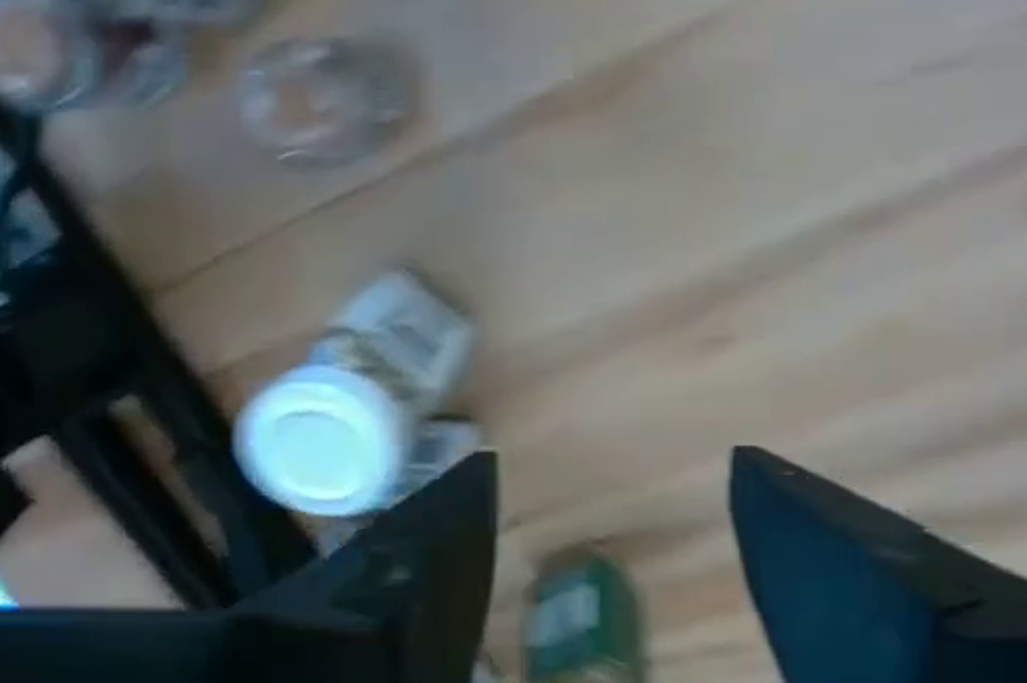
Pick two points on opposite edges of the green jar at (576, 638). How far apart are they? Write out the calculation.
Real size ~ 5.2 cm
Opposite edges: (523, 638), (642, 638)
Size in pixels = 642 - 523 = 119 px
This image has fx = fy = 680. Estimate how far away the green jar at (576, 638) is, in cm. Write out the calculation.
Distance from the camera = focal length * real size / size in pixels = 680 * 5.2 / 119 = 29.7 cm
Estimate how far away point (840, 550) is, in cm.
7.1
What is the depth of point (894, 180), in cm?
25.0
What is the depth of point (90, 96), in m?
0.22
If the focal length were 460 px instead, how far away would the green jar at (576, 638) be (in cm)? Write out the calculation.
Distance from the camera = focal length * real size / size in pixels = 460 * 5.2 / 119 = 20.1 cm
